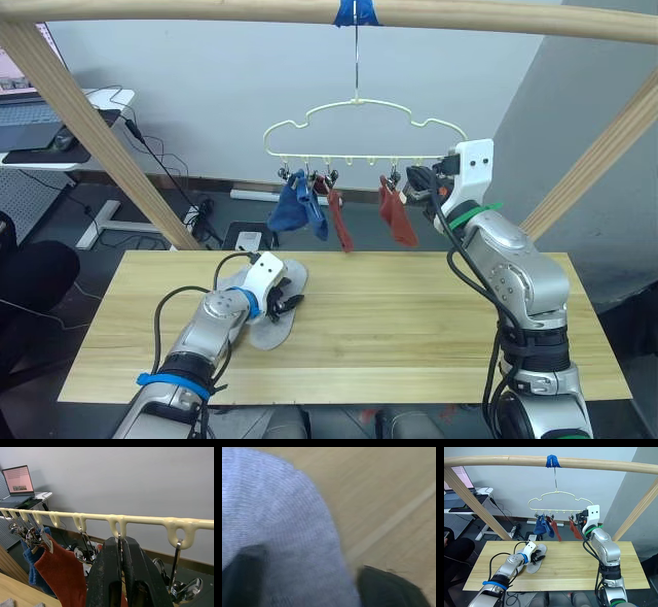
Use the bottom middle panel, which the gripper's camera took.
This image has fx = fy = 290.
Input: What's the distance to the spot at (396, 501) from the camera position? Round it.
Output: 13 centimetres
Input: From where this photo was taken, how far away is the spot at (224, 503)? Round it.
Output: 11 centimetres
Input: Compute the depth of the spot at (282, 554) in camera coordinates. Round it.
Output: 10 centimetres
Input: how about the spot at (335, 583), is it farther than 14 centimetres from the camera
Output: no
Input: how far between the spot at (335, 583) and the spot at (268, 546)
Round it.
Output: 3 centimetres
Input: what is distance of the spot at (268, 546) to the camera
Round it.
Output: 10 centimetres
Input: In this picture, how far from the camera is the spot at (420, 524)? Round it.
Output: 13 centimetres
